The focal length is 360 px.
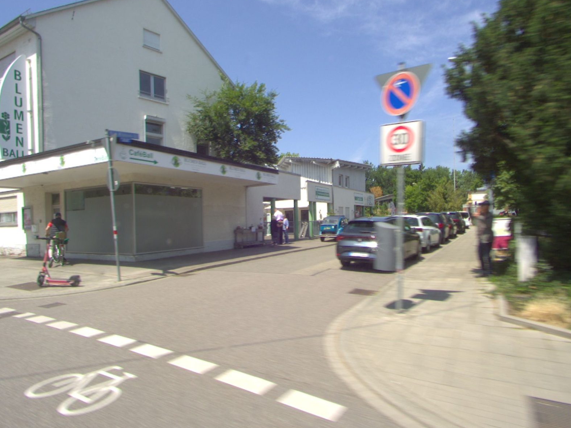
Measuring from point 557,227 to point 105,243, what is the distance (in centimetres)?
1345

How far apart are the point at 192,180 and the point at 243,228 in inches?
150

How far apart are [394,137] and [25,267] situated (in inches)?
515

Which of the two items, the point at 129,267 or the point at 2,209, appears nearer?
the point at 129,267

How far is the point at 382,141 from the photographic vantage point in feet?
18.1

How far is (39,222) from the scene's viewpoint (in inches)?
615

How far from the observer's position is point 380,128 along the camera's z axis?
5.41 m

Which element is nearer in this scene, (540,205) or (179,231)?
(540,205)

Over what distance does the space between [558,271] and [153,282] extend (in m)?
8.52

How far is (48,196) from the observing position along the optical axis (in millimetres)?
15427

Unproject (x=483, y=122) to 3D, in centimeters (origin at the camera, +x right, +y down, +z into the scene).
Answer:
(343, -152, 630)

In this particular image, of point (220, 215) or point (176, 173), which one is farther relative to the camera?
point (220, 215)

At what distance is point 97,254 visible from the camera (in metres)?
13.4

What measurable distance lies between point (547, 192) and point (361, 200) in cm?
3375

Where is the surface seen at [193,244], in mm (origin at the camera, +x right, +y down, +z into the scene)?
(-3854, 1228, 14788)

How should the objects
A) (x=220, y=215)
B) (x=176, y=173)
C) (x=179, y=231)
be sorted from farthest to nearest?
(x=220, y=215) > (x=179, y=231) > (x=176, y=173)

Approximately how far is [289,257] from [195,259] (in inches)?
145

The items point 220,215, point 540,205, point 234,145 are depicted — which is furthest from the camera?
point 234,145

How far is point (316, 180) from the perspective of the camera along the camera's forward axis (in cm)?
3304

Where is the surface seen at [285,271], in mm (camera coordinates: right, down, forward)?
(5, 1563, 10035)

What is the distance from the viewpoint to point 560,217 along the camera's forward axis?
18.0 feet

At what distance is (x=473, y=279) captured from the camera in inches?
300

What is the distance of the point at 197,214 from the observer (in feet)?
49.7
